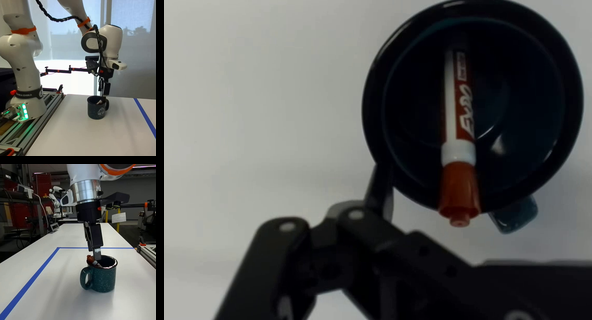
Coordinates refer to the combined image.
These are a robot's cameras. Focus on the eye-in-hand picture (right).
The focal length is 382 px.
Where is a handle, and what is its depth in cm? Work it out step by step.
Position in the image: (515, 217)
Endpoints: (495, 225), (537, 206)
Size in the image = √((537 - 495)² + (225 - 206)²) = 46 px
Actual size ≈ 2.5 cm
Depth = focal length · actual size / size in the image = 382 · 2.5 / 46 = 20.8 cm
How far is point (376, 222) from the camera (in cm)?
11.2
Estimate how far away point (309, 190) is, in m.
0.270
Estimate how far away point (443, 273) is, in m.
0.084
